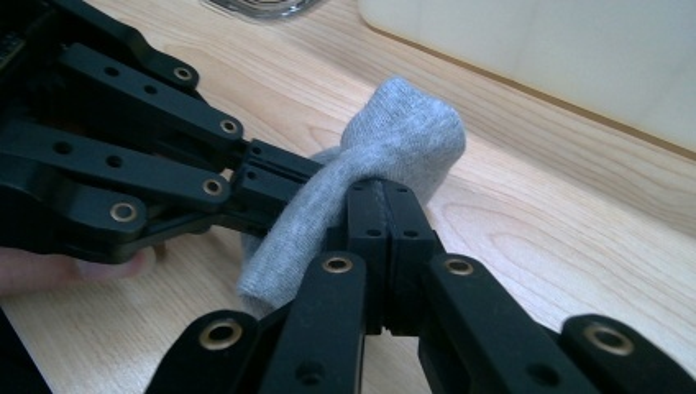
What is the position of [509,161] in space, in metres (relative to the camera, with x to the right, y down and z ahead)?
(0.071, -0.015, 0.157)

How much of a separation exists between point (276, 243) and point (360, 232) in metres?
0.02

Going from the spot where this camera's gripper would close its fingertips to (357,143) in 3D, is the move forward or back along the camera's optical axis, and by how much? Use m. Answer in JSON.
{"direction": "back", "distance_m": 0.018}

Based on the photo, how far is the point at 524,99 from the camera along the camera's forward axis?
7.00 inches

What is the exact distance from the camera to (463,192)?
149 mm

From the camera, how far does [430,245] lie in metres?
0.07

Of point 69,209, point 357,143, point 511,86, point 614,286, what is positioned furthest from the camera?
point 511,86

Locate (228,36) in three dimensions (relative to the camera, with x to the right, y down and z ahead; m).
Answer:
(-0.076, -0.103, 0.228)

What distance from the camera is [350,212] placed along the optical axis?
3.11 inches

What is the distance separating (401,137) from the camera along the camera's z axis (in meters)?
0.09

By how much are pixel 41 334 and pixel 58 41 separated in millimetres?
101

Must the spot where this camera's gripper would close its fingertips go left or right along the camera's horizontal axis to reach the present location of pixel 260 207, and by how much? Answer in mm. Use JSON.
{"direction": "left", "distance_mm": 35}

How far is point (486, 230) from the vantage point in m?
0.14

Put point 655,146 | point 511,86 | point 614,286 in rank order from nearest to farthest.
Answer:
point 614,286, point 655,146, point 511,86

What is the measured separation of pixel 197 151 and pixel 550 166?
14.1 centimetres

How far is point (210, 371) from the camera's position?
0.05 meters

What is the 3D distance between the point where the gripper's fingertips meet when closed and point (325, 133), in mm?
74

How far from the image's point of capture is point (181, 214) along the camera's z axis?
0.306 ft

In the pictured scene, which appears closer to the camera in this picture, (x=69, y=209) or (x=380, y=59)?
(x=69, y=209)

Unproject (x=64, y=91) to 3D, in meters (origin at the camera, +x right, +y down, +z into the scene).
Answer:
(-0.076, -0.028, 0.095)

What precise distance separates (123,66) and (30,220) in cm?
4.9

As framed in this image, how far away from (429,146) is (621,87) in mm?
113

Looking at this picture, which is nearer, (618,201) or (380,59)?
(618,201)

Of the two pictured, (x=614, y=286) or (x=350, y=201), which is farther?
(x=614, y=286)

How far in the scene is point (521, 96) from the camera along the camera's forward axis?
0.18 m

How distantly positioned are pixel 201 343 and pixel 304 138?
0.13 metres

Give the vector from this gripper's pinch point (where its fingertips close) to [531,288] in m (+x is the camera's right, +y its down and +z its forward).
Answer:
(0.056, 0.026, 0.012)
